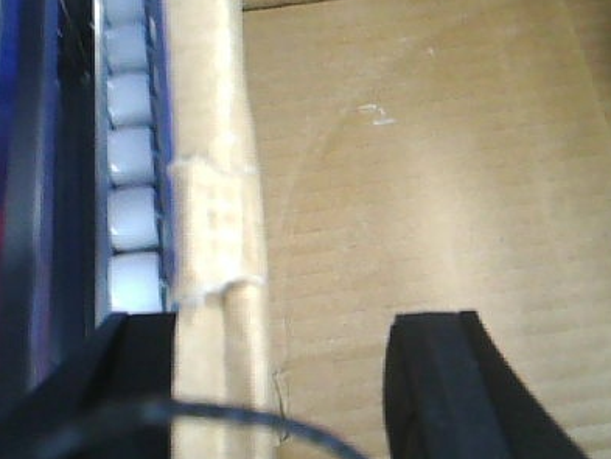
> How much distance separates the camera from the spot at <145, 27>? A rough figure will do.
Around 15 inches.
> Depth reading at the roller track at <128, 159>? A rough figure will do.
Around 15 inches.
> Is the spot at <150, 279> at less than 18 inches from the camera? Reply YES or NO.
YES.
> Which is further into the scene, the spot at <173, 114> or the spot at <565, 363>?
The spot at <565, 363>.
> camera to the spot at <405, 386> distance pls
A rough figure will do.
Around 4 inches.
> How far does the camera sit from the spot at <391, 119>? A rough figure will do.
Around 13 inches.
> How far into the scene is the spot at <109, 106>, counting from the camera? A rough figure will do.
Around 15 inches.
